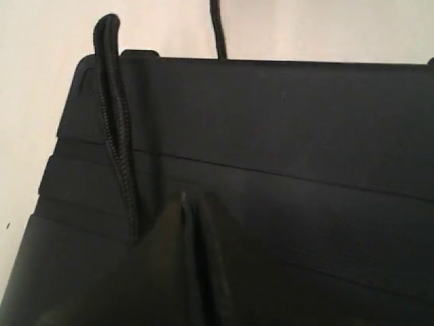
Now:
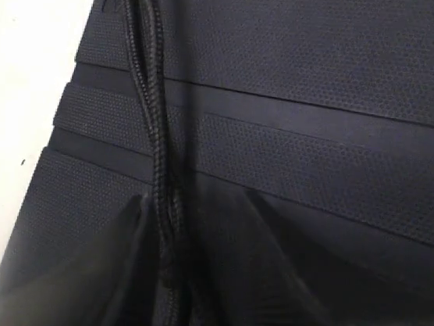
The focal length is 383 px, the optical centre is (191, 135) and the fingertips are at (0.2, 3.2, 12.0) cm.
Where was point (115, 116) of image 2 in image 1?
[93, 184]
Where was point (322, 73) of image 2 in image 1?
[259, 145]
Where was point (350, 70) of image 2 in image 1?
[280, 143]
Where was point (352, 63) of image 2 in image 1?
[282, 137]
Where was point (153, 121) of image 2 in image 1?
[125, 186]
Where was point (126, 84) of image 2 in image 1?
[102, 155]
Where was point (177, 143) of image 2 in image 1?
[148, 206]
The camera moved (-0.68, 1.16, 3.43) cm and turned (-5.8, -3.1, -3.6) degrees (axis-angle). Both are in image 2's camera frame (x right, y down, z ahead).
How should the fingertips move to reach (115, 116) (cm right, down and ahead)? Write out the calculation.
Match in image 1: (93, 184)
Lens distortion: small
Without the rotation = (93, 184) rotated by (5.8, 3.1, 3.6) degrees = (114, 139)
Disparity in y = 139 - 116 = 23 px
Pixels from centre = 139 - 135 = 4 px
Depth = (focal length × move down - pixels from centre × move ahead) / disparity = (383 × 1.16 - 4 × 3.43) / 23 = (444.28 - 13.72) / 23 = 430.56 / 23 = 18.7 cm
Right of the camera = (x - centre x) × depth / focal length = (115 - 191) × 18.7 / 383 = -3.7 cm
Down from the camera = (y - centre y) × depth / focal length = (116 - 135) × 18.7 / 383 = -0.9 cm
Offset = (right, down, depth) - fingertips = (-3.7, -0.9, 18.7) - (0.2, 3.2, 12.0) = (-3.9, -4.1, 6.7) cm
If I closed now, would that point be between the fingertips? no
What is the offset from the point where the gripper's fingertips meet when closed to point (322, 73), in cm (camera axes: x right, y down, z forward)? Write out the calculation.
Match in image 1: (259, 145)
Lens distortion: small
Without the rotation = (259, 145) rotated by (5.8, 3.1, 3.6) degrees = (281, 111)
Disparity in x = 281 - 322 = -41 px
Pixels from centre = 281 - 191 = 90 px
Depth = (focal length × move right - pixels from centre × move ahead) / disparity = (383 × (-0.68) - 90 × 3.43) / (-41) = (-260.44 - 308.7) / (-41) = -569.14 / (-41) = 13.9 cm
Right of the camera = (x - centre x) × depth / focal length = (322 - 191) × 13.9 / 383 = 4.8 cm
Down from the camera = (y - centre y) × depth / focal length = (73 - 135) × 13.9 / 383 = -2.3 cm
Offset = (right, down, depth) - fingertips = (4.8, -2.3, 13.9) - (0.2, 3.2, 12.0) = (4.6, -5.5, 1.9) cm
If I closed now, would that point be between the fingertips? no
